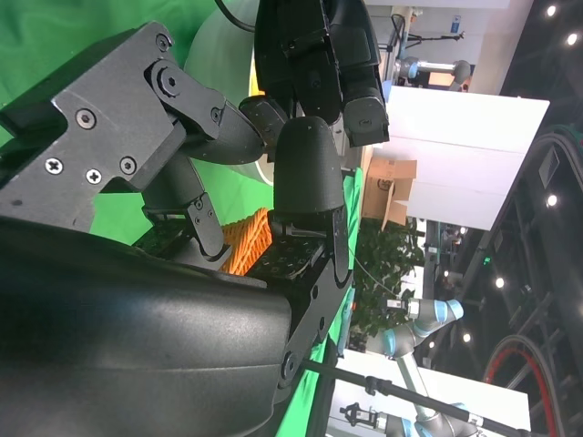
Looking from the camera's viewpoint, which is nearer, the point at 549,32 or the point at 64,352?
the point at 64,352

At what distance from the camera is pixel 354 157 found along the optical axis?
7.607ft

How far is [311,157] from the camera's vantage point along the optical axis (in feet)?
0.48

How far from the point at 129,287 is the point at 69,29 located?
239 millimetres

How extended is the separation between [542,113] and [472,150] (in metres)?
0.44

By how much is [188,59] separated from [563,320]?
171.67 inches

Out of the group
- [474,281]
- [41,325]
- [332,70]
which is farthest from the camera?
[474,281]

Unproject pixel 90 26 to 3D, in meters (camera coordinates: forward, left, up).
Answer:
(0.242, 0.142, 0.132)

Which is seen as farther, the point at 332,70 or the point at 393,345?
the point at 393,345

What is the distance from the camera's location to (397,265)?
14.537 feet

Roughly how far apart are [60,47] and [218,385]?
0.800ft

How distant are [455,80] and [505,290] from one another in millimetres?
3245

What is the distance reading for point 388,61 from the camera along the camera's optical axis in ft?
7.70

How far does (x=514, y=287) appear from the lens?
4.46m

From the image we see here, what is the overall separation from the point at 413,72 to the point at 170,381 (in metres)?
2.96

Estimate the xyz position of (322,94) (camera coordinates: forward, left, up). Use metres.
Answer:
(0.213, -0.016, 0.074)

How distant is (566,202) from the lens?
12.500ft

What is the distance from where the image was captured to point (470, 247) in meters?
4.86

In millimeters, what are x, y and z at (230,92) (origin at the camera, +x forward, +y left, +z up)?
(295, 55, 105)

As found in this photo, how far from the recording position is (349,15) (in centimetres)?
24.3

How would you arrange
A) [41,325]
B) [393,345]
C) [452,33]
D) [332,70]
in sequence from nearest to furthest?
[41,325]
[332,70]
[393,345]
[452,33]

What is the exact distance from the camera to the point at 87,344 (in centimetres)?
6.2

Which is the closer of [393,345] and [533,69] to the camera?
[393,345]
